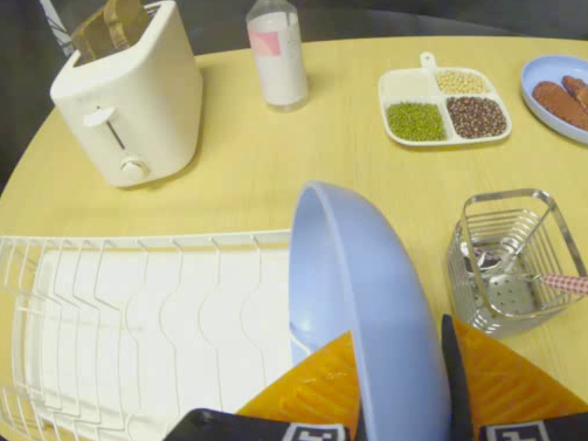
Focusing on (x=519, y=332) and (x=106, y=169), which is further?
(x=106, y=169)

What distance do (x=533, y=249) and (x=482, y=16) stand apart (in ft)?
2.143

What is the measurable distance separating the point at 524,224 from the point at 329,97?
0.339 m

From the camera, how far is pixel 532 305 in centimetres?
27.5

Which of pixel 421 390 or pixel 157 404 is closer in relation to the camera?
pixel 421 390

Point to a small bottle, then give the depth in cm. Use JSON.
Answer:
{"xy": [278, 45], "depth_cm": 41.0}

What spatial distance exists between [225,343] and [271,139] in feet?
0.912

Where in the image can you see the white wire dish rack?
(129,325)

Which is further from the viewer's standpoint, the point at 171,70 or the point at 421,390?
the point at 171,70

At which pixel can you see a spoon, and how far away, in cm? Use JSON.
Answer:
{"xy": [583, 287], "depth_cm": 17.7}

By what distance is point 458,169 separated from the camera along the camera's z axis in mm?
389

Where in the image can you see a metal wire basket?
[511,261]

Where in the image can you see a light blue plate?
[362,314]

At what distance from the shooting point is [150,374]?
306mm

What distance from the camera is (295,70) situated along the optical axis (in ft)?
1.466

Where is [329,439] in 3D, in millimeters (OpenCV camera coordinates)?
(3, 54, 70)

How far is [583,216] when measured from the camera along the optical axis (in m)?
0.322

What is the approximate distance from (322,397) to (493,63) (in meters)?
0.625

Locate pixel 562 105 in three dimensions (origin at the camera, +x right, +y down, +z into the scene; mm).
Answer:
(354, -175, 399)

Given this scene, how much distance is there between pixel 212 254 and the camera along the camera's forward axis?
0.371 m

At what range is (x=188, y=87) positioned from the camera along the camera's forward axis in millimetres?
468

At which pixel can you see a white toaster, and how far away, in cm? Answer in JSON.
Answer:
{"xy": [131, 97], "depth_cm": 34.7}

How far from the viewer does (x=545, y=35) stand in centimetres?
60.1
